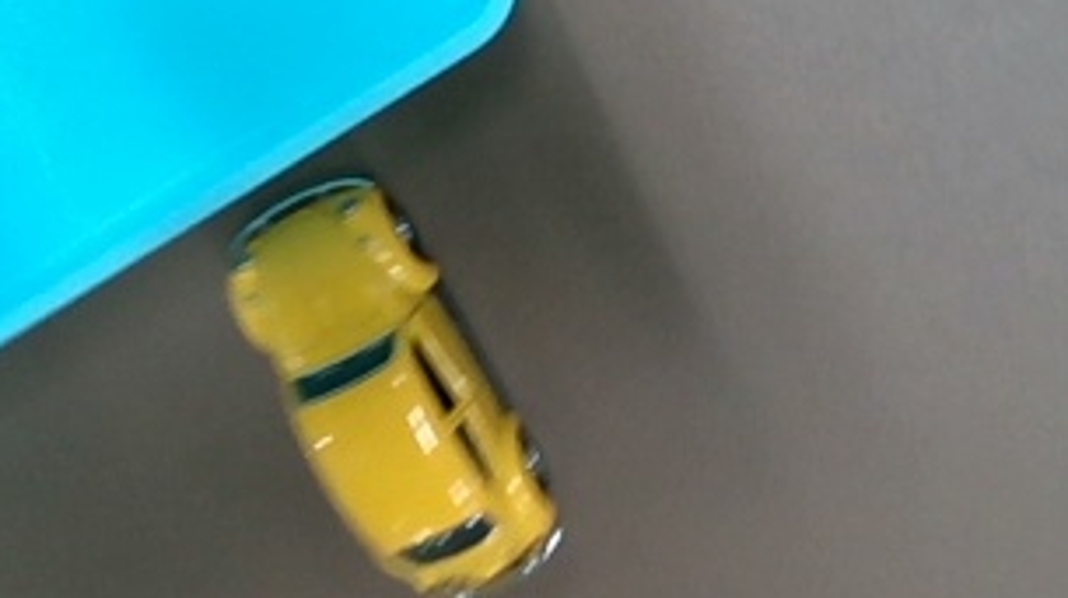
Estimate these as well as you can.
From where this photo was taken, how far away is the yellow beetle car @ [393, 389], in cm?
31.9 centimetres
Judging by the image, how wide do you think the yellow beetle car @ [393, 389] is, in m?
0.049 metres
